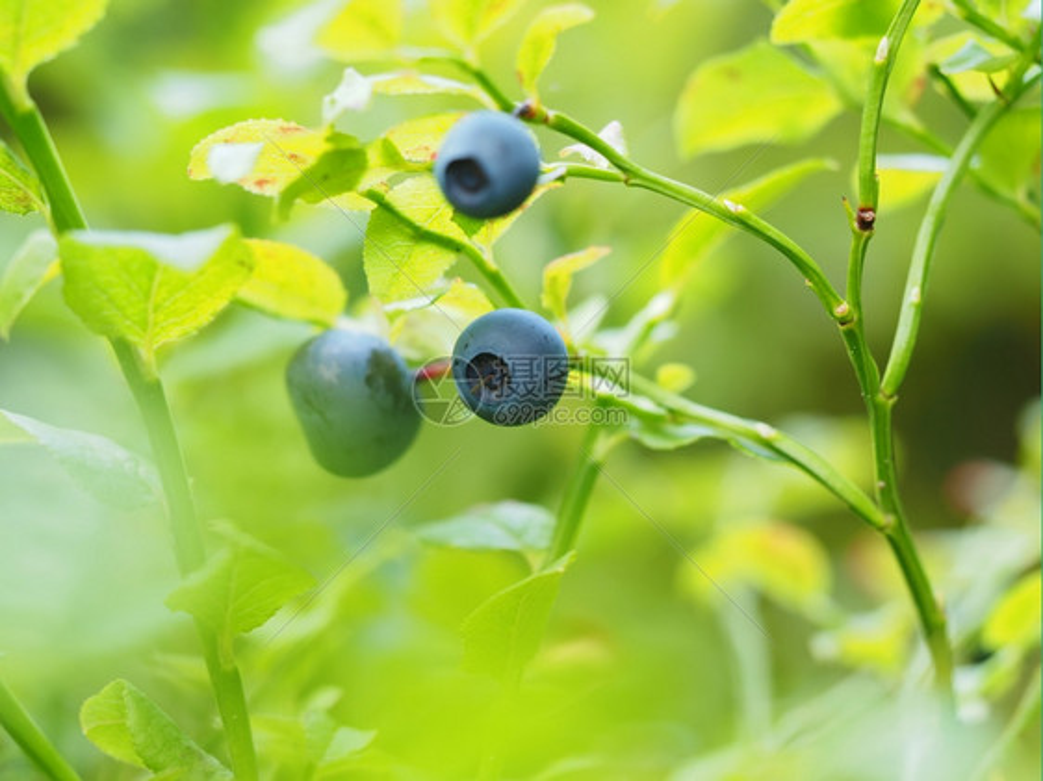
[request] What's the straight distance from the blueberry at (353, 401) over to the berry stem at (455, 247)? Tell me briefly.
[reply] Roughly 0.6 in in a straight line.
[request] I'm trying to tell which is farther from the camera, pixel (45, 570) or the green stem at (702, 204). Answer in a sentence.
[reply] Pixel (45, 570) is further.
[request] What is the depth value of the berry stem at (455, 247)? Tell me briefly.
[reply] Roughly 3.8 in.
[request] is pixel (485, 153) behind pixel (23, 524) depth-wise
[reply] no
